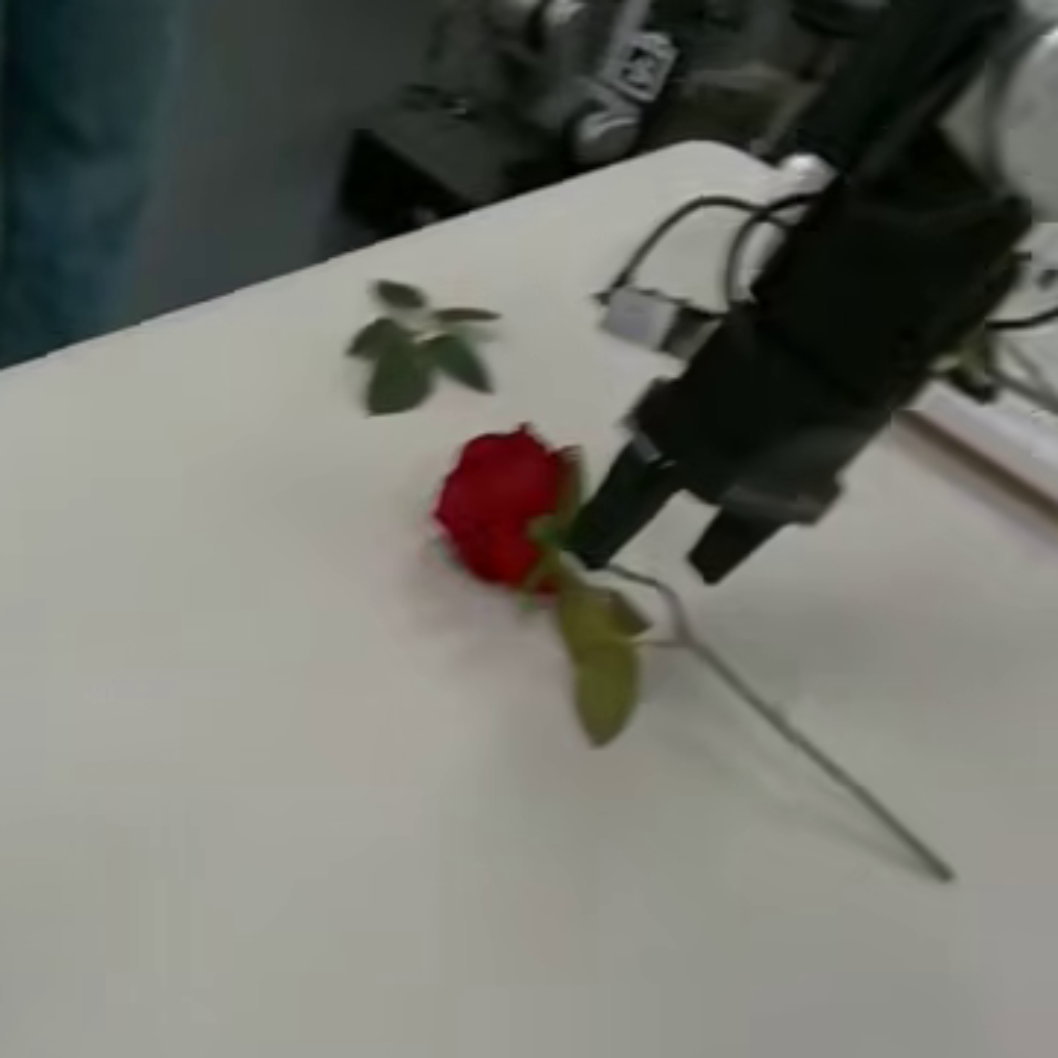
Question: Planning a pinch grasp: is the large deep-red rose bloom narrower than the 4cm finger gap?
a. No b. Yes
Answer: a

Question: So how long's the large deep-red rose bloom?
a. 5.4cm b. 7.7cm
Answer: b

